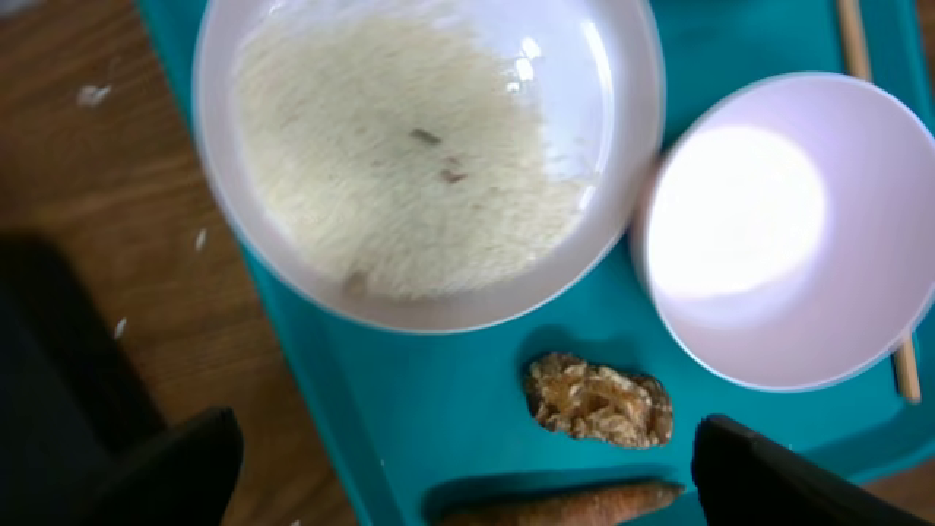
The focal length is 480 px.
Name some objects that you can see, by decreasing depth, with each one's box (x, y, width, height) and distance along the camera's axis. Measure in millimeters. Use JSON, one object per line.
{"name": "teal tray", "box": [139, 0, 796, 525], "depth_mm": 231}
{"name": "white bowl", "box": [634, 73, 301, 319], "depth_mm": 217}
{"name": "brown crumbly food piece", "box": [524, 354, 148, 95], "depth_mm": 215}
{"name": "wooden chopstick", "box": [837, 0, 85, 403], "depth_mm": 211}
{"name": "white rice", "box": [234, 13, 347, 285], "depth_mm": 209}
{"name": "white bowl", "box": [194, 0, 469, 333], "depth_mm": 207}

